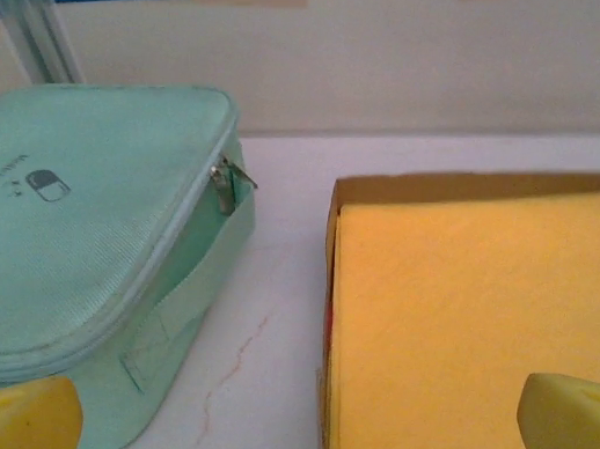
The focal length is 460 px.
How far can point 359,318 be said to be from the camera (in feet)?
0.876

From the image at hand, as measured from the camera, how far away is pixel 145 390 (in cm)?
23.7

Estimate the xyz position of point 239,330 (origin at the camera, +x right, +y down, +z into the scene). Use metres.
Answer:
(-0.040, 0.069, 0.294)

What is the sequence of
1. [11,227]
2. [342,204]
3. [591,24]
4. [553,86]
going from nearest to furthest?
[11,227]
[342,204]
[591,24]
[553,86]

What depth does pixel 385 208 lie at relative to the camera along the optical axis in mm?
331

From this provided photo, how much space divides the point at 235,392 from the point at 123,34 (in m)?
0.366

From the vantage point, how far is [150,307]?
229 mm

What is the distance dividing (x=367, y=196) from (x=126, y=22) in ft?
0.982

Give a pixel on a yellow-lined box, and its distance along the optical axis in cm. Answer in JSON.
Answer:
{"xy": [487, 301], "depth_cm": 27.1}

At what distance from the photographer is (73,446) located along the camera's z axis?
9.2cm

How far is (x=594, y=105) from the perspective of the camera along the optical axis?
1.470 feet

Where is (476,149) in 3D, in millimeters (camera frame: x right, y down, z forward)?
(166, -70, 430)

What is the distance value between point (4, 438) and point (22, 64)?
471mm

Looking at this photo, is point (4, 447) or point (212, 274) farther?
point (212, 274)

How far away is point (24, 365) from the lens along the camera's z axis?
0.603 feet

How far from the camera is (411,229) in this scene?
1.048 ft

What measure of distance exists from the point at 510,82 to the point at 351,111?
0.505 feet

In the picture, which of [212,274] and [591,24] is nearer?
[212,274]

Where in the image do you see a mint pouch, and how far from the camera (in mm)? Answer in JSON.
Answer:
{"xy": [48, 232], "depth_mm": 247}
